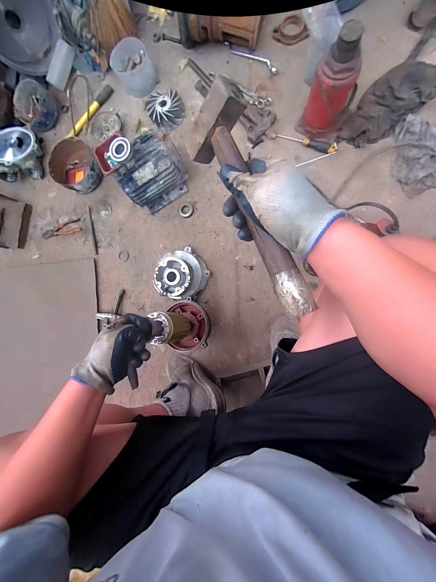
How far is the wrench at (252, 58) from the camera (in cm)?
87.0
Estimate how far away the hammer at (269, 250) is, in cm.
29.9
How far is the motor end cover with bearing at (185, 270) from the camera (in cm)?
84.0
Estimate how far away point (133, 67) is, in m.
0.862
